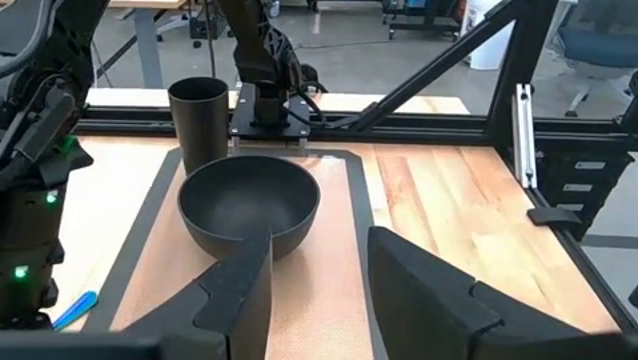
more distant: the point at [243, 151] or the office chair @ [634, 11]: office chair @ [634, 11]
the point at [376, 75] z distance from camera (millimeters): 3228
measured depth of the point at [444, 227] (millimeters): 547
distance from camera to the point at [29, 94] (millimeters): 244
